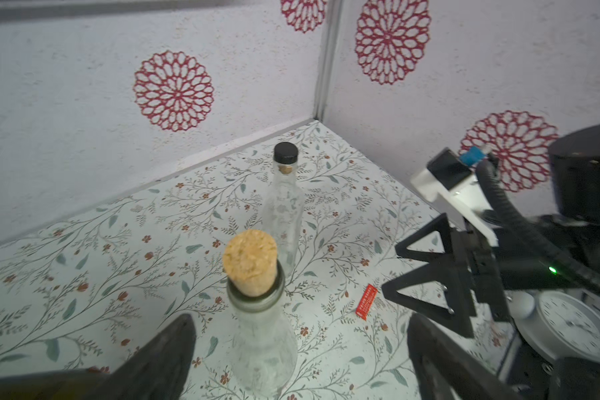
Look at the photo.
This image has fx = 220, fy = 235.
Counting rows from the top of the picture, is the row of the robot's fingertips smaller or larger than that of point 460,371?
The row number is smaller for the robot's fingertips.
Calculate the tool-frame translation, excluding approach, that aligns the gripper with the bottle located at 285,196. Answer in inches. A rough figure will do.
The alignment correction needed for the bottle located at 285,196 in the end effector's frame is 1 in to the left and 2 in down.
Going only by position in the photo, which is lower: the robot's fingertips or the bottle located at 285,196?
The robot's fingertips are lower in the photo.
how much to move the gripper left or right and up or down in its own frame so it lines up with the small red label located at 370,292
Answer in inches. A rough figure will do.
Move the gripper 5 in to the right and 10 in down.
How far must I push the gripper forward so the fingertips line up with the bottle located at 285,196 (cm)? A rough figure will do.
The bottle located at 285,196: 20 cm.
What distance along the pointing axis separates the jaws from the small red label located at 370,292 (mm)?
Around 242 mm to go.
